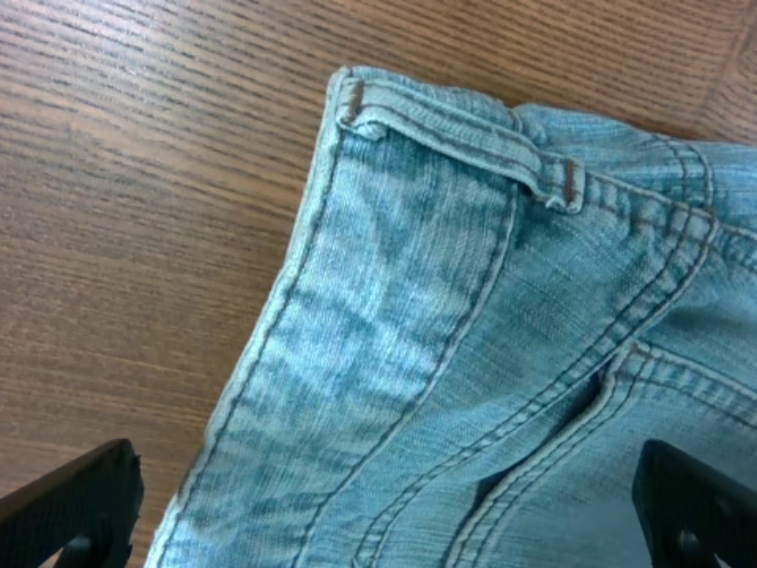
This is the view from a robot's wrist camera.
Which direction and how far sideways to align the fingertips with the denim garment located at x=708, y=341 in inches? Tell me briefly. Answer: 3.7 in right.
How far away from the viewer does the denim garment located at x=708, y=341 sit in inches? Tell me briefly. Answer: Depth: 5.9 in.
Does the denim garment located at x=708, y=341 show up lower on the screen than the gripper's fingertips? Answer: No.
